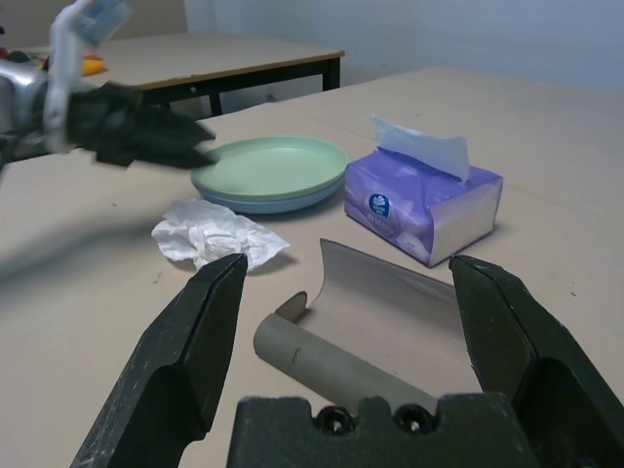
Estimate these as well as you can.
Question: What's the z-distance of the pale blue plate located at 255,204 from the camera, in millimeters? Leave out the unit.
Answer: 390

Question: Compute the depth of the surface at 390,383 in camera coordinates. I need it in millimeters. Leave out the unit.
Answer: 209

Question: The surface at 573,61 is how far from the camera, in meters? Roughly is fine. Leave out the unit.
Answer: 1.17

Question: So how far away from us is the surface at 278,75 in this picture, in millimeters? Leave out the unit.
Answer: 1329

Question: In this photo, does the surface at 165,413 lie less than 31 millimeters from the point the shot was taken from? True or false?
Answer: false

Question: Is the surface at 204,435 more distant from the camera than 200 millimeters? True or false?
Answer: false

